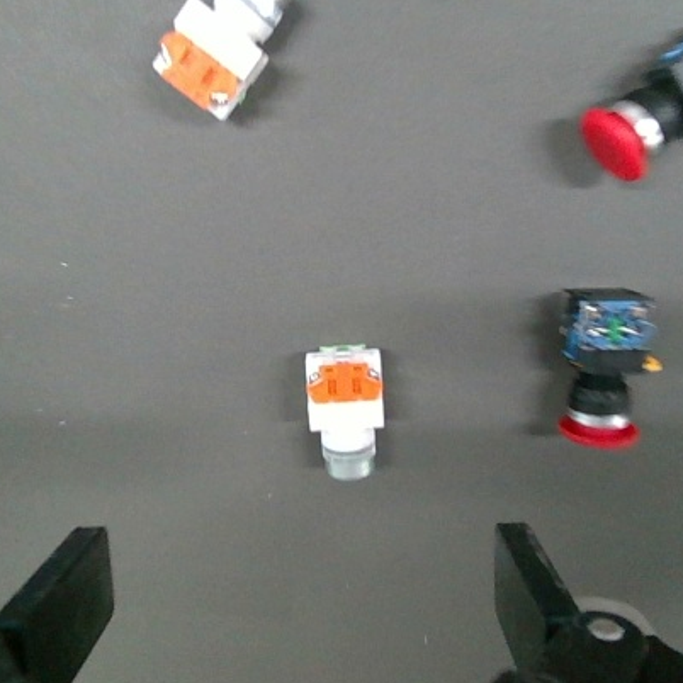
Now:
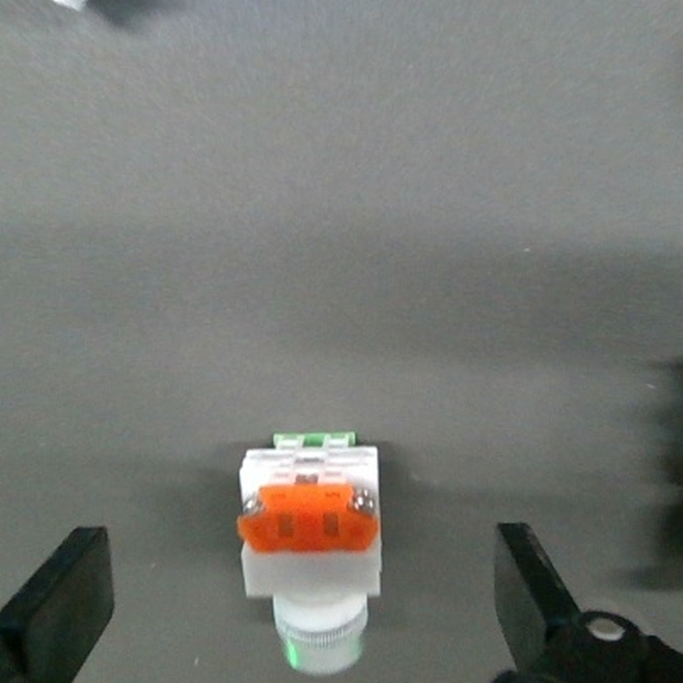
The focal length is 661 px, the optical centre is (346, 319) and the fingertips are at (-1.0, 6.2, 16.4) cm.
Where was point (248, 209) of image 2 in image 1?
[307, 219]
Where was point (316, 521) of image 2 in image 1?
[348, 384]
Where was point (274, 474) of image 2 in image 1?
[324, 362]
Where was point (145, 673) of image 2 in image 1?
[238, 502]
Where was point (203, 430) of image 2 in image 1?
[280, 347]
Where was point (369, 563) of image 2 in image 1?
[377, 407]
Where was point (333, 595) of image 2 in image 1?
[357, 429]
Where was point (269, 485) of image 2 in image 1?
[323, 365]
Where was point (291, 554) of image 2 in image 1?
[335, 404]
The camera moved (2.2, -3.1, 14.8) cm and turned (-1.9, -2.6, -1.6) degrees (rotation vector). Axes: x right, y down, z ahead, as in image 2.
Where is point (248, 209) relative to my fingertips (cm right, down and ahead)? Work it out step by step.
Match in image 1: (307, 219)
Lens distortion: small
Corrected for the turn = (307, 219) rotated by (1.9, 2.6, 1.6) degrees = (340, 196)
Parallax in x = 340 − 248 = 92 px
Pixels from centre = 340 − 346 = -6 px
Depth = (focal length × move right − pixels from centre × move ahead) ÷ parallax = (661 × 2.2 − (-6) × 14.8) ÷ 92 = (1454.2 − (-88.8)) ÷ 92 = 1543 ÷ 92 = 16.8 cm
Right of the camera = (x − centre x) × depth ÷ focal length = (248 − 346) × 16.8 ÷ 661 = -2.5 cm
Down from the camera = (y − centre y) × depth ÷ focal length = (209 − 319) × 16.8 ÷ 661 = -2.8 cm
Offset = (right, down, depth) − fingertips = (-2.5, -2.8, 16.8) − (-1.0, 6.2, 16.4) = (-1.5, -9.0, 0.4) cm
Between the fingers? no
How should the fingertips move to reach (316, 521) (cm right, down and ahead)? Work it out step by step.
Match in image 1: (348, 384)
Lens distortion: small
Corrected for the turn = (348, 384) rotated by (1.9, 2.6, 1.6) degrees = (376, 362)
Parallax in y = 362 − 521 = -159 px
Pixels from centre = 362 − 319 = 43 px
Depth = (focal length × move down − pixels from centre × move ahead) ÷ parallax = (661 × (-3.1) − 43 × 14.8) ÷ (-159) = (-2049.1 − 636.4) ÷ (-159) = -2685.5 ÷ (-159) = 16.9 cm
Right of the camera = (x − centre x) × depth ÷ focal length = (316 − 346) × 16.9 ÷ 661 = -0.8 cm
Down from the camera = (y − centre y) × depth ÷ focal length = (521 − 319) × 16.9 ÷ 661 = 5.2 cm
Offset = (right, down, depth) − fingertips = (-0.8, 5.2, 16.9) − (-1.0, 6.2, 16.4) = (0.2, -1.0, 0.5) cm
Between the fingers? maybe
